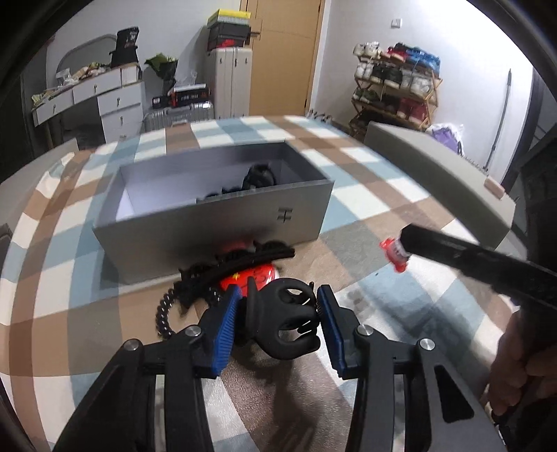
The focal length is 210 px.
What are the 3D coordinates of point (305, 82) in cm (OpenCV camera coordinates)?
(29.6, -175.1, 193.7)

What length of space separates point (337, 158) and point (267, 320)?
337 mm

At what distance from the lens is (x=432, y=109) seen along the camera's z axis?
39.50 inches

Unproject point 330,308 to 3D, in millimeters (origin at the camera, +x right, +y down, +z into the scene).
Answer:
(24, 33, 96)

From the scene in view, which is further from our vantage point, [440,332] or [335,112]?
[335,112]

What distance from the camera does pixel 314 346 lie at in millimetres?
102

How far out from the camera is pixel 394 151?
0.420m

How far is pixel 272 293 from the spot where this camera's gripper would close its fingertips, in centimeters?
2.2

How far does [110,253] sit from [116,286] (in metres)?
0.043

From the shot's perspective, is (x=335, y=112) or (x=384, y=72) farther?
(x=335, y=112)

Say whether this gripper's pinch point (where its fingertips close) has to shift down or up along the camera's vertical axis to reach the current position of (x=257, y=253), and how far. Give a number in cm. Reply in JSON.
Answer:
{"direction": "up", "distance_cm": 2.3}

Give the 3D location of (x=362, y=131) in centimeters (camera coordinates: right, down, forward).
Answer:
(66.5, -84.4, 146.2)

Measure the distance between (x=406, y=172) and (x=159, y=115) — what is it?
135.4 cm

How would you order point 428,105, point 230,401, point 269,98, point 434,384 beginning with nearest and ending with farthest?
point 434,384, point 230,401, point 428,105, point 269,98

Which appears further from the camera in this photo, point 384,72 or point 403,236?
point 384,72

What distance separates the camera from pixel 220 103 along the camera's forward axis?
1.323 m

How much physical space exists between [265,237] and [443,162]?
0.430m

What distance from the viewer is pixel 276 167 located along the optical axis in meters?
0.235

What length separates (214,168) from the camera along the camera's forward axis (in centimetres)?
21.1

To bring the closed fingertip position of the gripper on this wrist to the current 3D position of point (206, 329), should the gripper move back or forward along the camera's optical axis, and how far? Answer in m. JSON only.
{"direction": "back", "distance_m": 0.052}

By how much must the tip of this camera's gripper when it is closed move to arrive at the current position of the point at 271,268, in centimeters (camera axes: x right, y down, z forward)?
(-0.6, -1.1, 3.2)

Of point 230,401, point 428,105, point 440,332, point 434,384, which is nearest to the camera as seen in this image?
point 434,384

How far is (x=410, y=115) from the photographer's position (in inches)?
41.08

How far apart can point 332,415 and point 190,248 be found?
0.152 metres

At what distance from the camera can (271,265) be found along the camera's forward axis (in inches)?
6.48

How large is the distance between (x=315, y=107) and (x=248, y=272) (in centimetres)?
259.6

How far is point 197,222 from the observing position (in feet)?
0.445
